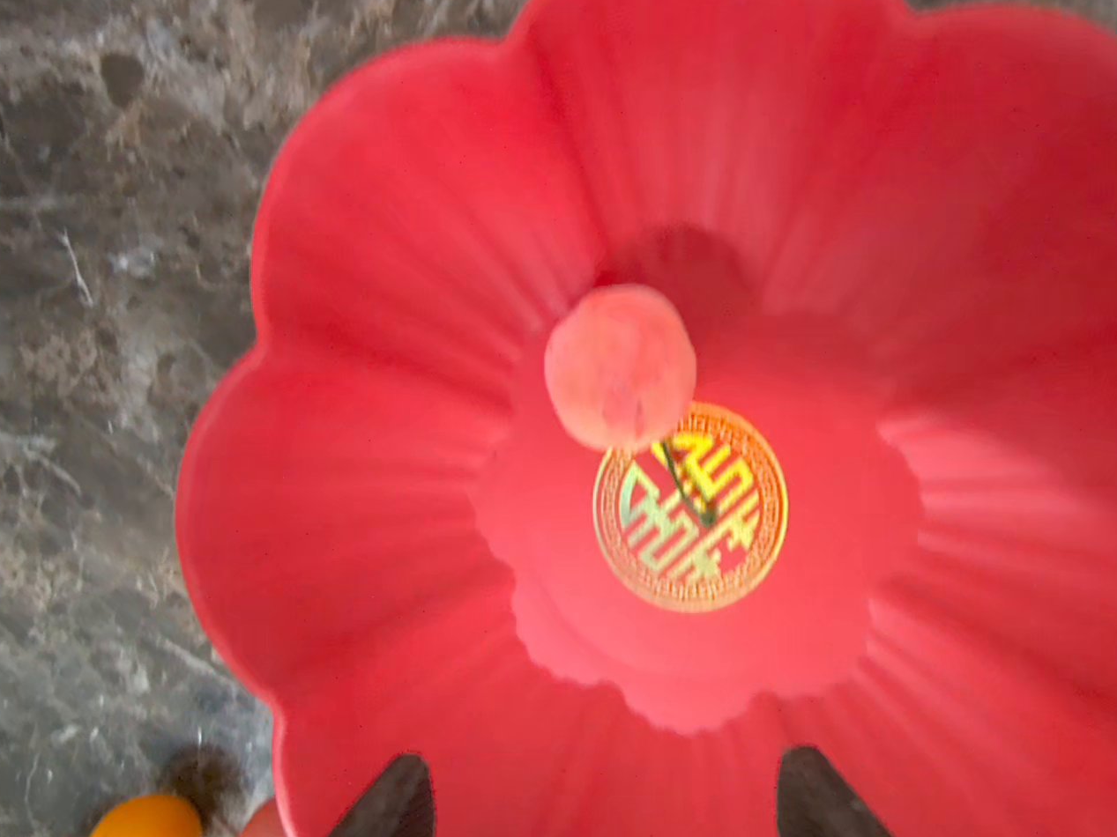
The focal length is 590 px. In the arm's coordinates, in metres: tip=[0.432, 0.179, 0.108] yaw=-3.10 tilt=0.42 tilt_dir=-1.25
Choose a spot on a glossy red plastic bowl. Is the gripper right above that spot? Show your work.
Glossy red plastic bowl: at (921, 210)
Spot straight below the gripper: (644, 601)
Error right in the image ≈ 0.069 m
Error up in the image ≈ 0.102 m
Image right, in the arm's axes = (cos(yaw), sin(yaw)) = (cos(-3.10), sin(-3.10)) = (-0.999, -0.042)
Image up, in the arm's axes = (-sin(yaw), cos(yaw)) = (0.042, -0.999)
Move = error right · image right + error up · image up = 0.069 · (-0.999, -0.042) + 0.102 · (0.042, -0.999) = (-0.065, -0.105) m
Goal = tip + move = (0.432, 0.179) + (-0.065, -0.105) = (0.367, 0.074) m
Length of the move = √((-0.065)² + (-0.105)²) = 0.123 m
Lined up (within 0.02 m)? 0.123 ≥ 0.02, so no
